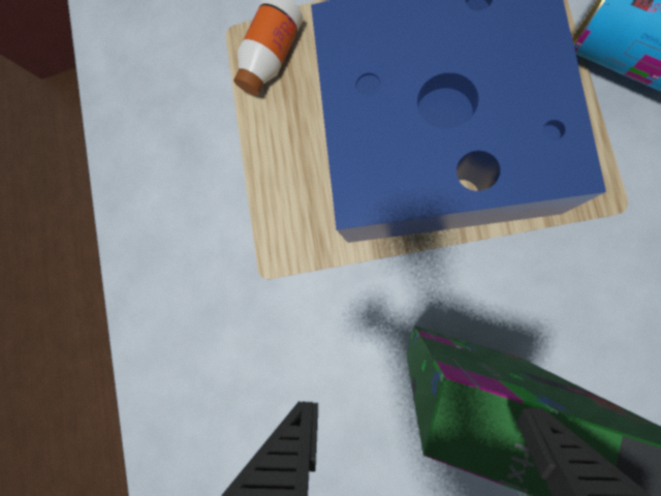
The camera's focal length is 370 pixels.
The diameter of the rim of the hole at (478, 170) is 3 centimetres.
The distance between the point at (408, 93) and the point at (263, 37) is 18 centimetres.
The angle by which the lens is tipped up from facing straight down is 12 deg.
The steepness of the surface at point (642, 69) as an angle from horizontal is 89 deg.
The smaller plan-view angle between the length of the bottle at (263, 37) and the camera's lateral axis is 65 deg.
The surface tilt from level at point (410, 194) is 0 deg.
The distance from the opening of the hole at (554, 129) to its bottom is 1 centimetre.
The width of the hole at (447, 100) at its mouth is 5 centimetres.
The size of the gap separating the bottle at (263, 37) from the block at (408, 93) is 4 centimetres.
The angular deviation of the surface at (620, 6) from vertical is 57 deg.
